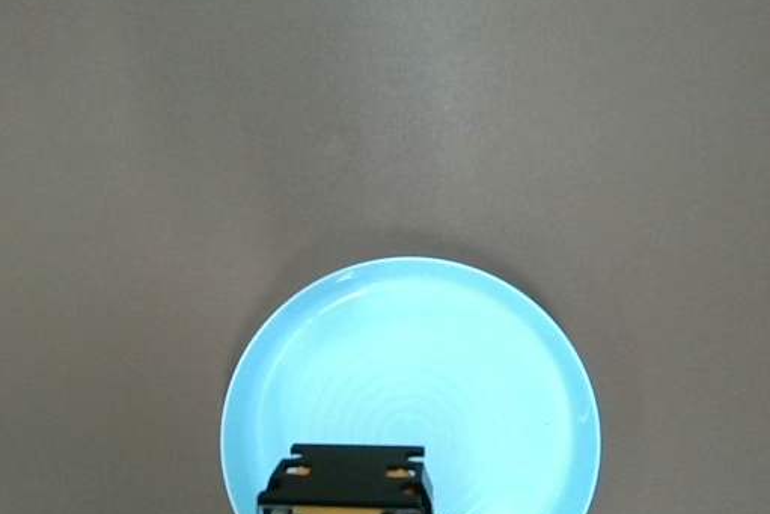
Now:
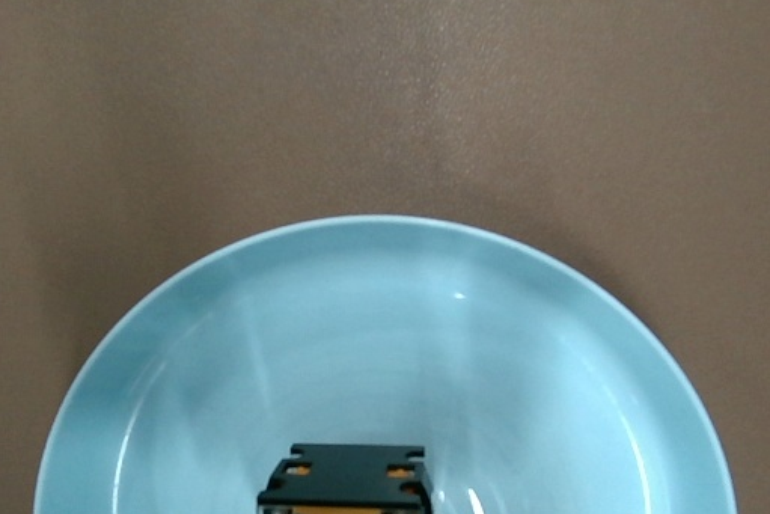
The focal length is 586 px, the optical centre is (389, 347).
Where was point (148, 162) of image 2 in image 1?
[285, 228]
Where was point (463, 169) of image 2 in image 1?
[454, 234]
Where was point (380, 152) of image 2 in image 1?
[410, 225]
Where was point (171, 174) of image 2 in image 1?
[297, 235]
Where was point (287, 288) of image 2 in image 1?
[360, 296]
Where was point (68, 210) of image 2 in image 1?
[239, 253]
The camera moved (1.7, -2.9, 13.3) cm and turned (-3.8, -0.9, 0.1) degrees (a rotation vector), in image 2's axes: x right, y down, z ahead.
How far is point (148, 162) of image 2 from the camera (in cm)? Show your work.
Match in image 1: (285, 228)
Lens distortion: small
With the camera's turn undone = (285, 228) rotated by (3.8, 0.9, -0.1) degrees = (293, 187)
Parallax in x = 293 - 148 = 145 px
Pixels from centre = 293 - 389 = -96 px
Depth = (focal length · move right - pixels from centre · move ahead) / parallax = (586 · 1.7 - (-96) · 13.3) / 145 = (996.2 - (-1276.8)) / 145 = 2273 / 145 = 15.7 cm
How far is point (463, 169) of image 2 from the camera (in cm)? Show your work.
Match in image 1: (454, 234)
Lens distortion: small
With the camera's turn undone = (454, 234) rotated by (3.8, 0.9, -0.1) degrees = (464, 193)
Parallax in y = 193 - 169 = 24 px
Pixels from centre = 193 - 347 = -154 px
Depth = (focal length · move down - pixels from centre · move ahead) / parallax = (586 · (-2.9) - (-154) · 13.3) / 24 = (-1699.4 - (-2048.2)) / 24 = 348.8 / 24 = 14.5 cm
